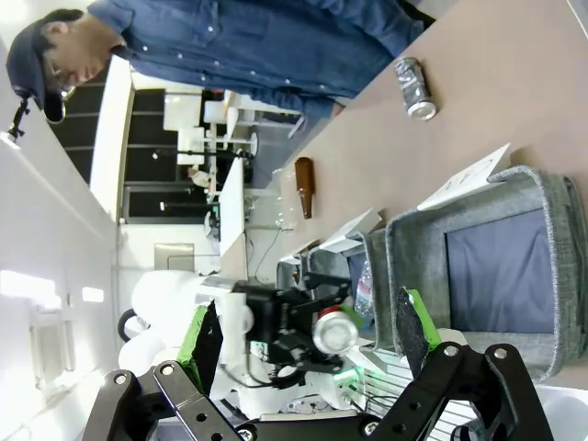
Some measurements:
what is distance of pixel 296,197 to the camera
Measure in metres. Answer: 1.17
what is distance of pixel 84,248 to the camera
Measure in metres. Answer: 3.65
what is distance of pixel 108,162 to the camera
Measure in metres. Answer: 4.85
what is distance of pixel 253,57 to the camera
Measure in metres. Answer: 0.64
